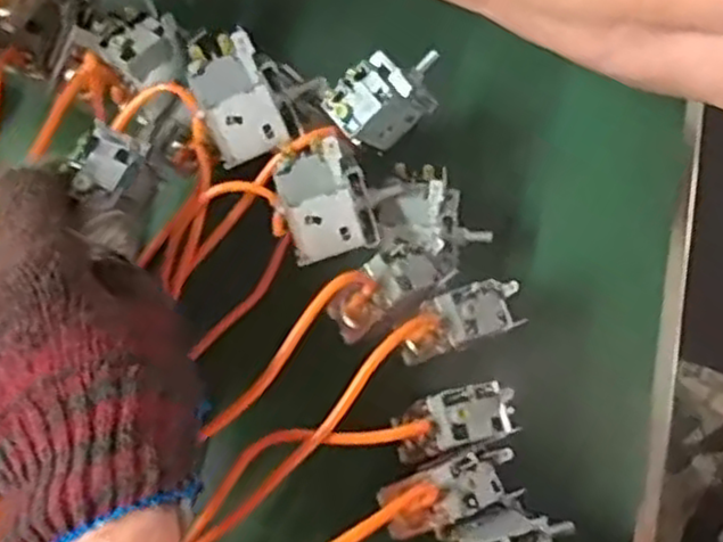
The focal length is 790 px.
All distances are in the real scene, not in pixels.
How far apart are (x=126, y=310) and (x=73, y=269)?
0.079ft

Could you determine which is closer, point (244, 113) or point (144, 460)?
point (144, 460)

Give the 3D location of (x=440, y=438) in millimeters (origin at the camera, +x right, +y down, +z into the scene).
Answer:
(35, 72, 343)

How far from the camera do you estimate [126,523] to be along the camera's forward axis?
0.272m

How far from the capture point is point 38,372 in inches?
11.05

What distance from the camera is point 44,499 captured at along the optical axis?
0.276 m

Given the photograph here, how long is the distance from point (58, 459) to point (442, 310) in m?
0.160

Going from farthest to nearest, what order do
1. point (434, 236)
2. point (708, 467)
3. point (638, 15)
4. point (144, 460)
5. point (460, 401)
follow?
point (708, 467) > point (434, 236) > point (460, 401) > point (638, 15) > point (144, 460)

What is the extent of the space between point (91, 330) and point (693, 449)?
33.4 centimetres

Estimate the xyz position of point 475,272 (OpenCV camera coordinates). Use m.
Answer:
(0.060, 0.001, 0.412)

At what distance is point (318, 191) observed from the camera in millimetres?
357

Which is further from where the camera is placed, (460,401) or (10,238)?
(460,401)

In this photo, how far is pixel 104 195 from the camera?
33.2cm

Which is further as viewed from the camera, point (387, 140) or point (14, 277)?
point (387, 140)

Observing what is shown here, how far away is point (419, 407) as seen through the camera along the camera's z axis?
1.165ft

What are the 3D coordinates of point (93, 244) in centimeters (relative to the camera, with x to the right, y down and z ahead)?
(-10.4, -1.1, 32.3)

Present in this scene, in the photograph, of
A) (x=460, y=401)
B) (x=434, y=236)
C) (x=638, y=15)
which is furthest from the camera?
(x=434, y=236)

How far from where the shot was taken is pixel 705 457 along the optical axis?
1.449ft

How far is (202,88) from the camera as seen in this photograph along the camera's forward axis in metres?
0.351

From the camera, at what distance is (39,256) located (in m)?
0.290

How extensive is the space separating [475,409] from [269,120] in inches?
6.22

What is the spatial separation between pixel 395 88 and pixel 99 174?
0.431 feet
